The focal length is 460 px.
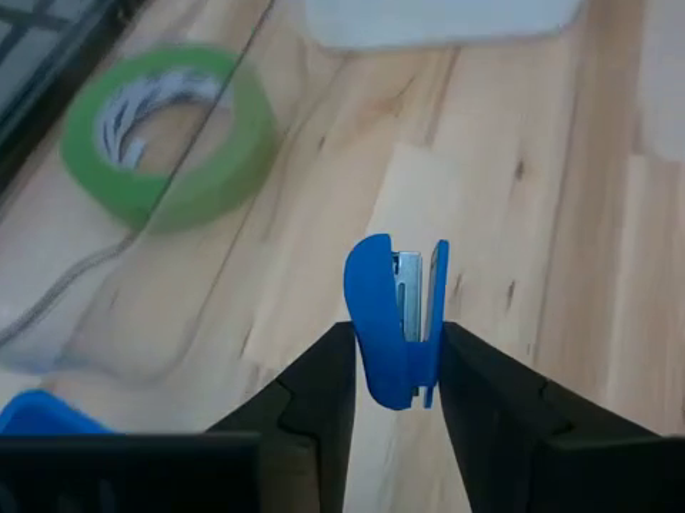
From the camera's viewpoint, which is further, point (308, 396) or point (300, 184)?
point (300, 184)

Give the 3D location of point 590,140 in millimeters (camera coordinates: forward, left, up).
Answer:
(265, -145, 68)

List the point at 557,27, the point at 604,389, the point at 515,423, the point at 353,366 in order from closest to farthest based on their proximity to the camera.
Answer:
the point at 515,423 < the point at 353,366 < the point at 604,389 < the point at 557,27

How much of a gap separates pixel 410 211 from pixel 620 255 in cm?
11.1

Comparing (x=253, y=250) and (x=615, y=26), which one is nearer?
(x=253, y=250)

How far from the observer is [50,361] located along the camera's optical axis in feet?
0.792

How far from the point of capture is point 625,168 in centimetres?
25.4

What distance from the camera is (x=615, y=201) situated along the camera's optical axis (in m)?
0.246

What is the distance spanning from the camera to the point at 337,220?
0.259 m

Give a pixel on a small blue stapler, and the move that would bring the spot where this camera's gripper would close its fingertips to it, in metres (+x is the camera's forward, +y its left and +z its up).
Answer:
(396, 324), offset (-0.005, 0.001, 0.005)

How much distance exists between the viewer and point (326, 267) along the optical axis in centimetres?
24.8

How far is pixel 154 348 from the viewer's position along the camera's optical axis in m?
0.239

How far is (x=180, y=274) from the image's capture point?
25.5 cm

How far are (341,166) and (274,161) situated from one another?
4.1 cm

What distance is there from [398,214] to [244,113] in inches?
4.16

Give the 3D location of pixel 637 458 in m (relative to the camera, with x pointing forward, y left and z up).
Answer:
(0.041, -0.027, -0.019)

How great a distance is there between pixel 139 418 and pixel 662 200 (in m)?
0.294

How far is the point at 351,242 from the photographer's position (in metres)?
0.252
